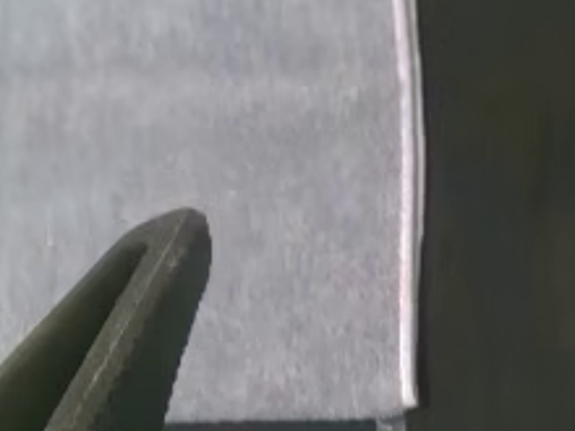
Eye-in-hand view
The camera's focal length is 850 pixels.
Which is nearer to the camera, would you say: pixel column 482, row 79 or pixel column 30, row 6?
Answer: pixel column 482, row 79
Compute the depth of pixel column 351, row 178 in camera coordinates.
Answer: 0.405 metres
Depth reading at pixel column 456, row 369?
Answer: 0.373 metres
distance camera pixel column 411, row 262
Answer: 0.388 metres
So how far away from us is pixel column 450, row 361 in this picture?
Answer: 0.374 metres
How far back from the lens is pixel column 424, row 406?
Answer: 0.373 metres
